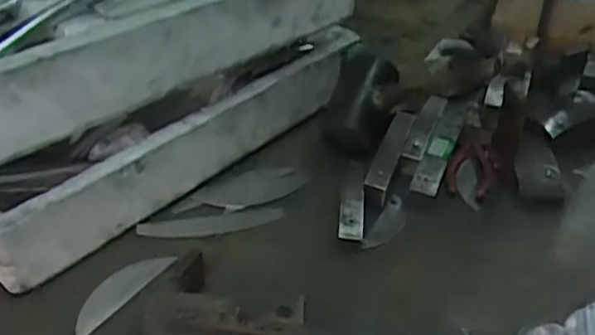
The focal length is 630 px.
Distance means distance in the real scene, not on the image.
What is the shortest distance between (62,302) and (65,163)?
0.140 meters

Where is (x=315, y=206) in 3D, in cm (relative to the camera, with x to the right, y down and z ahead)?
(2.0, 4.4, 71.9)

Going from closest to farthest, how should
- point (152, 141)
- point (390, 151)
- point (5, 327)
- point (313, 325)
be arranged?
1. point (313, 325)
2. point (5, 327)
3. point (152, 141)
4. point (390, 151)

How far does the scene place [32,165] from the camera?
0.653m

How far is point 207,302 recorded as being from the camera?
0.560 meters

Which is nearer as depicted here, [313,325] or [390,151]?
[313,325]

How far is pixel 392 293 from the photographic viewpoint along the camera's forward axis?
26.31 inches

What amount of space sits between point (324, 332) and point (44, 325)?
26.4 centimetres

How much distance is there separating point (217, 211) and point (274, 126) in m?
0.153

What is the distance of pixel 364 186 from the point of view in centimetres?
70.8

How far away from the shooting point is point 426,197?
2.396 ft

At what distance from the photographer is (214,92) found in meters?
0.777

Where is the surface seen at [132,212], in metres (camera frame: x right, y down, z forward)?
(-0.176, 0.048, 0.674)

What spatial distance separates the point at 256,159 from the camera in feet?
2.575

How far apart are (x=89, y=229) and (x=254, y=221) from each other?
18.0cm

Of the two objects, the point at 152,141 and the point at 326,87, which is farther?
the point at 326,87

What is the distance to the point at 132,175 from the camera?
650 millimetres

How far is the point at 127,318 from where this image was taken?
1.816ft

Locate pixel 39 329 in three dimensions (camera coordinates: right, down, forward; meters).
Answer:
(-0.238, 0.149, 0.584)

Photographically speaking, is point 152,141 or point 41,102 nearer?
point 41,102

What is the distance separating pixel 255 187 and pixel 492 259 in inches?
10.96

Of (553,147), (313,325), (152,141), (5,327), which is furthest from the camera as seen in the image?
(553,147)
